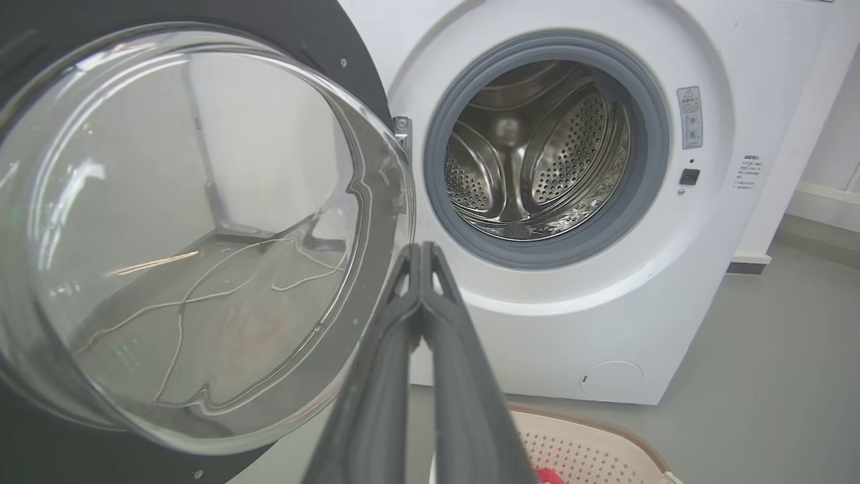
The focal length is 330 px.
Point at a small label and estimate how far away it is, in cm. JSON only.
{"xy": [688, 93], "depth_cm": 41.2}
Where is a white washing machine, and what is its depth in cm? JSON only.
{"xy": [535, 118], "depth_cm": 80.0}
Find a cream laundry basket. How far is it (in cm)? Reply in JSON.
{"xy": [595, 454], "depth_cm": 48.4}
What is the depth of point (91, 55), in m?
0.167
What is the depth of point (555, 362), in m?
0.609
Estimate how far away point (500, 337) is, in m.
0.595
